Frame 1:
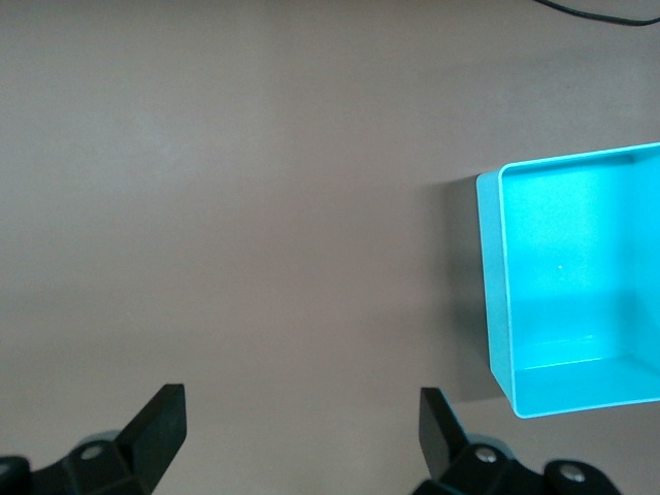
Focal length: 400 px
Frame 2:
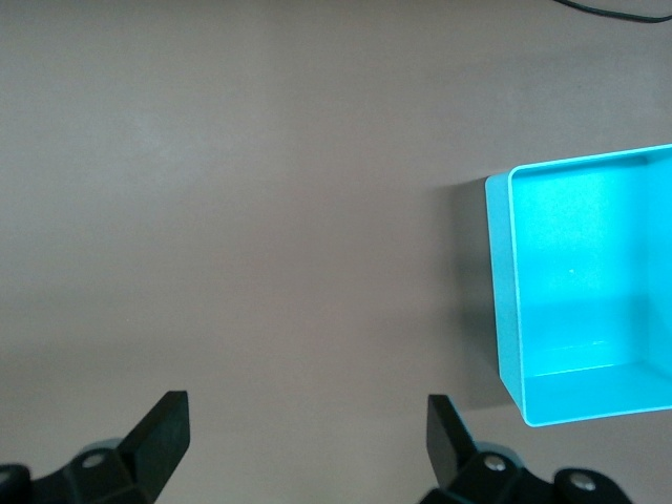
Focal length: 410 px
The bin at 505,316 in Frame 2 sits 53.3 cm from the camera.
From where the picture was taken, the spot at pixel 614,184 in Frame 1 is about 55.8 cm away.
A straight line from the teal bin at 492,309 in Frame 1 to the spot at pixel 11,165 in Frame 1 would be 70.0 cm long.
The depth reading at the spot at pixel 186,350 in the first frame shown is 59.6 cm.
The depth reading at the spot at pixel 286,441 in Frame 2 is 61.7 cm.
